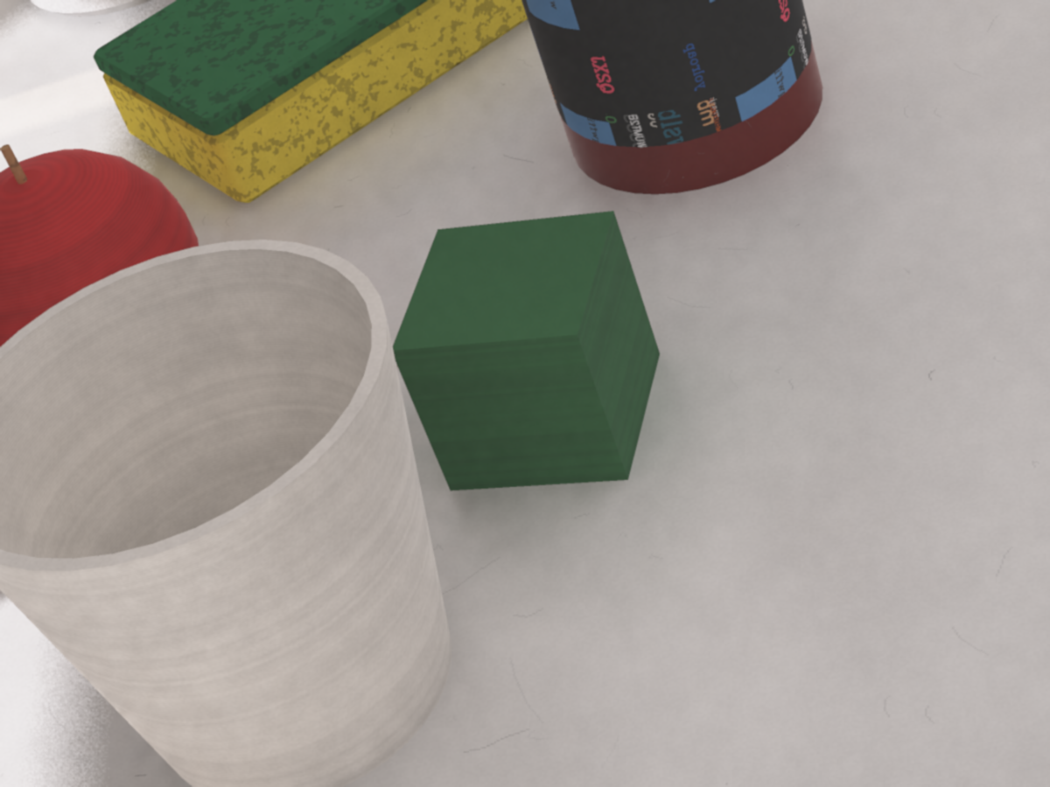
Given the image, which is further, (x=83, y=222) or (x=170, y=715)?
(x=83, y=222)

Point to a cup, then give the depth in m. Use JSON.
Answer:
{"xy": [264, 588], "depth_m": 0.387}

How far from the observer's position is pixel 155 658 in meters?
0.395

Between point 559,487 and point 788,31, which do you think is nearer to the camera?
point 559,487

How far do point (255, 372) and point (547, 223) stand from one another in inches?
3.02

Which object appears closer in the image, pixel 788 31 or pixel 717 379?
pixel 717 379

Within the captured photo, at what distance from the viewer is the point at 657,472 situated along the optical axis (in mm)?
477

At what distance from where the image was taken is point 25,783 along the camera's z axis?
0.460 metres

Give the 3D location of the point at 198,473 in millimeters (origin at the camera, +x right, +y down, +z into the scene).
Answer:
(-69, 17, 463)

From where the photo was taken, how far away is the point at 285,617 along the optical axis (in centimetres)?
39.4

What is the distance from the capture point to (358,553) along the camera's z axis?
0.399 m

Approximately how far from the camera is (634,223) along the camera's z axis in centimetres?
55.0

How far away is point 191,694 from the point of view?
0.404 meters

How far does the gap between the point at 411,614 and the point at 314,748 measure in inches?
1.26

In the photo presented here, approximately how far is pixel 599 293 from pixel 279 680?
0.380 ft

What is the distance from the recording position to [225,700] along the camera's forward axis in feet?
1.331

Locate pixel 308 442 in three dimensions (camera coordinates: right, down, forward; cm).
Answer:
(-4.6, 1.0, 45.9)

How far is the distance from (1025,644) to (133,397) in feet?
0.609
